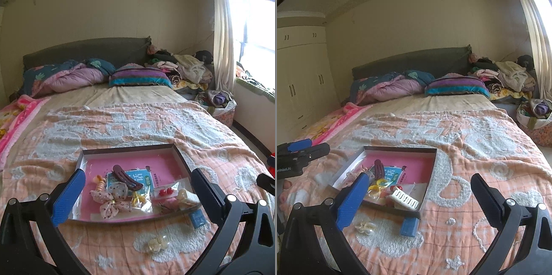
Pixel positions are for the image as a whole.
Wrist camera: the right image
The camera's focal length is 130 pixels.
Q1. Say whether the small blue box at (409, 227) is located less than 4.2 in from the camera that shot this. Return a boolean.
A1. False

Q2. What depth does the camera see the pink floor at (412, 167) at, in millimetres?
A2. 400 mm.

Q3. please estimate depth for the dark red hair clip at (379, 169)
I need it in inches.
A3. 15.6 in.

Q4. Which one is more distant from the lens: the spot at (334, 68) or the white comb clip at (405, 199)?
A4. The spot at (334, 68).

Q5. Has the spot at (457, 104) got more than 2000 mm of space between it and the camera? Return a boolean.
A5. False

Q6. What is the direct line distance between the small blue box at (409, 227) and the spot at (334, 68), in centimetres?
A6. 322.5 cm.

